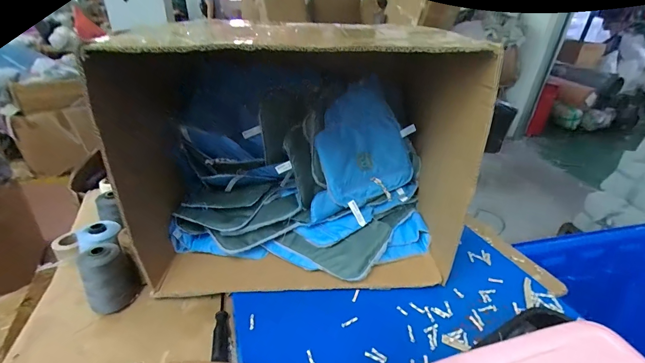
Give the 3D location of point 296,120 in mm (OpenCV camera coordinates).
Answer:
(-54, -128, 671)

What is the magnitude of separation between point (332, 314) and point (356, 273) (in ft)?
0.28

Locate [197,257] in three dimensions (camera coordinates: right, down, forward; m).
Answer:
(-0.244, 0.148, 0.623)

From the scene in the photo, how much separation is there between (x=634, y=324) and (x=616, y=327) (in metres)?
0.05

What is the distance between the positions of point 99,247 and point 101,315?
115mm

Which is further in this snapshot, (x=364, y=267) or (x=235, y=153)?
(x=235, y=153)

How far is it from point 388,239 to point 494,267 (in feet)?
0.73

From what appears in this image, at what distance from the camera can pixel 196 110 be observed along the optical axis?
620mm

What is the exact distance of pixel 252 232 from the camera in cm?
63.0

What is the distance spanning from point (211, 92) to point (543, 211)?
6.195 ft

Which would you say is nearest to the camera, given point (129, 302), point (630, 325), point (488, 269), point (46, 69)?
point (129, 302)

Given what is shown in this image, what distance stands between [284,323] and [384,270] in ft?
0.69

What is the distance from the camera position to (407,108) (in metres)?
0.77

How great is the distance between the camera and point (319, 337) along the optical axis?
1.660 ft

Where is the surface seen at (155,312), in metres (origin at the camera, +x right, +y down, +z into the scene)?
(-0.292, 0.229, 0.557)

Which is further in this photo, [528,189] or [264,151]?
[528,189]

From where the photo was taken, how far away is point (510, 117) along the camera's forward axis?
7.706 feet

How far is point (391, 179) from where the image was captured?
28.83 inches

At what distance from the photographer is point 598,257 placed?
979 millimetres

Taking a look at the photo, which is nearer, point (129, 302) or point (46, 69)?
point (129, 302)

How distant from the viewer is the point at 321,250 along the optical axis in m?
0.62

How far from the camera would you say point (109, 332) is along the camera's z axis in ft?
1.73

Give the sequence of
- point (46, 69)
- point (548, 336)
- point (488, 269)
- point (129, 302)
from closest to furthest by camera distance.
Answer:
point (548, 336)
point (129, 302)
point (488, 269)
point (46, 69)
